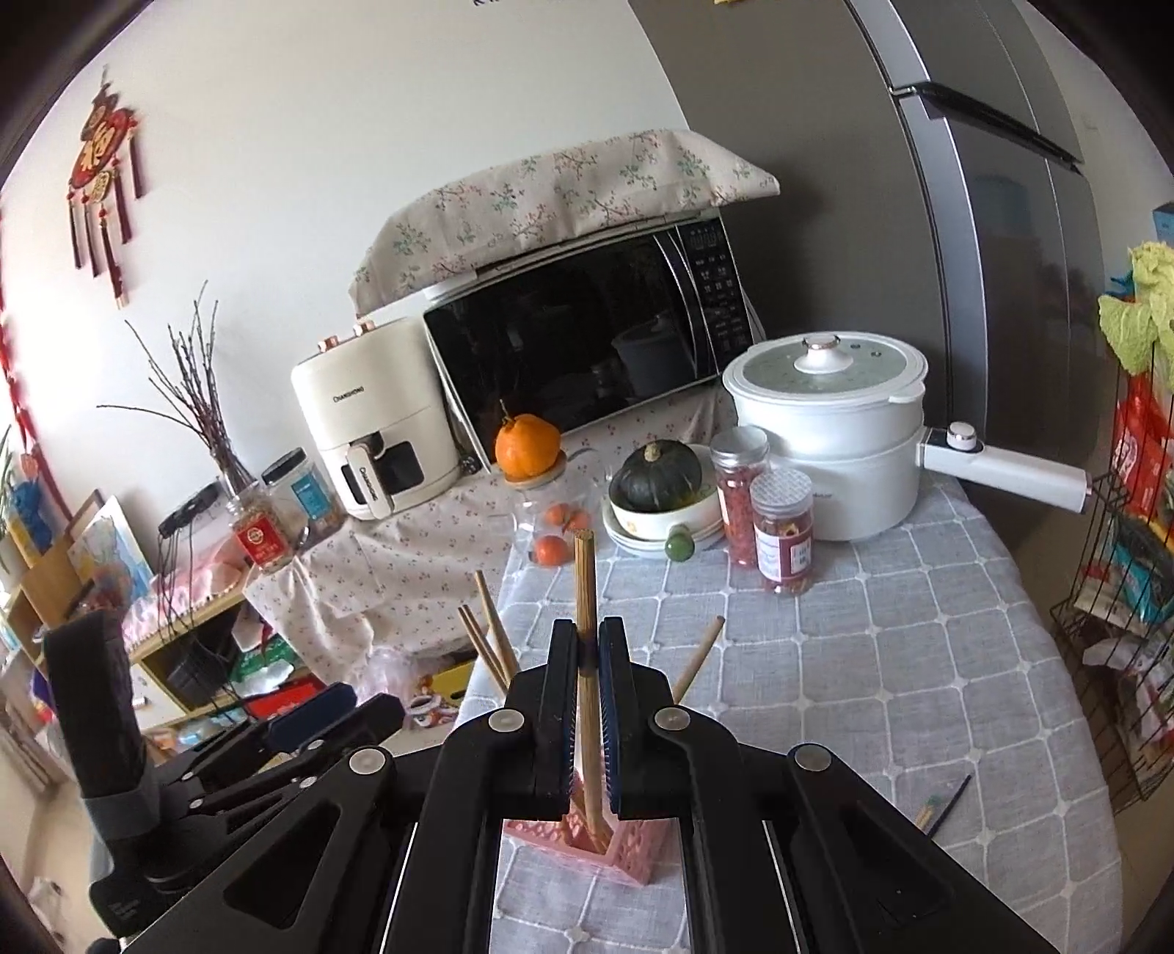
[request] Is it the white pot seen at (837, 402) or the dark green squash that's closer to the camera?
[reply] The white pot.
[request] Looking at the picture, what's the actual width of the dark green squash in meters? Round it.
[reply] 0.10 meters.
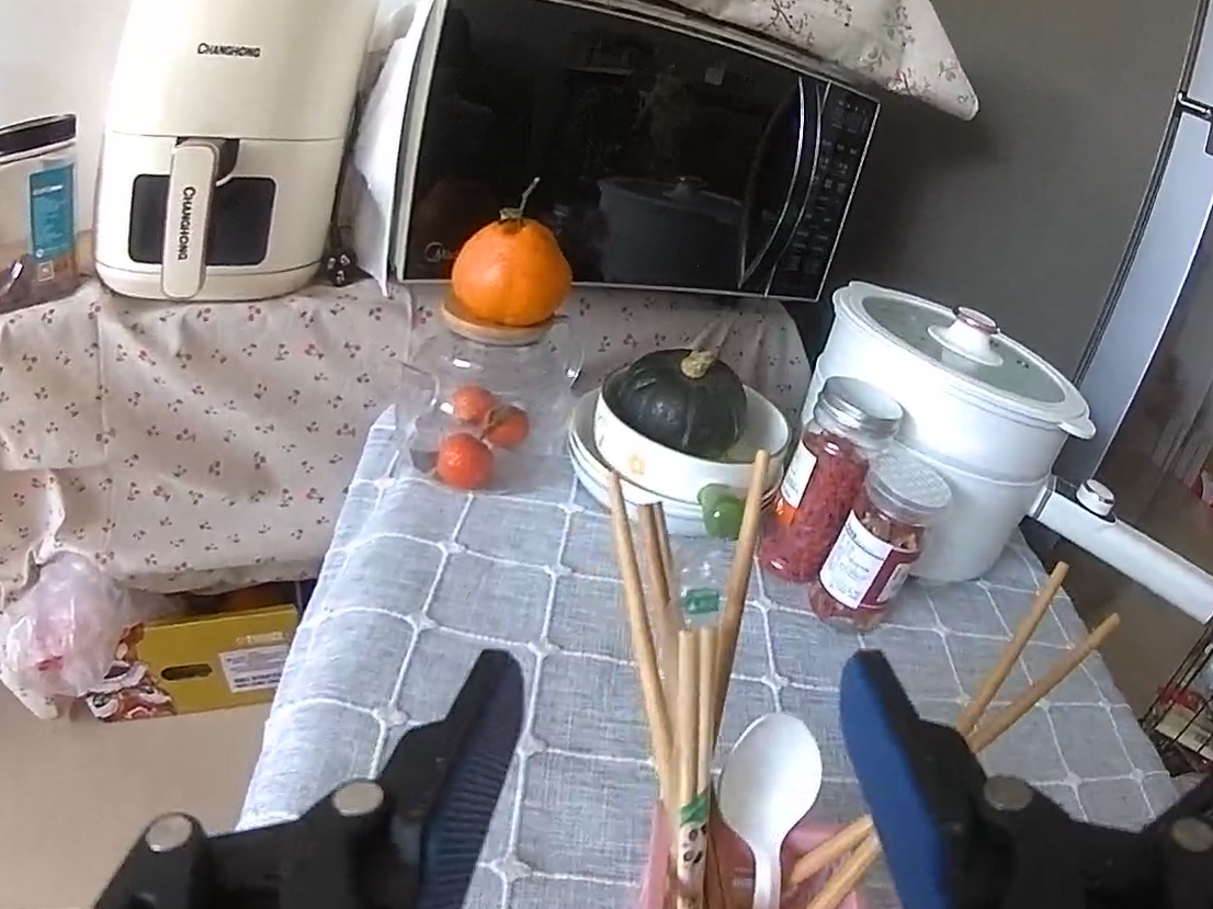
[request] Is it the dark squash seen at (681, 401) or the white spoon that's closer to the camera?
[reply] The white spoon.
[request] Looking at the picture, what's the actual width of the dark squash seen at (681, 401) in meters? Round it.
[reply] 0.10 meters.
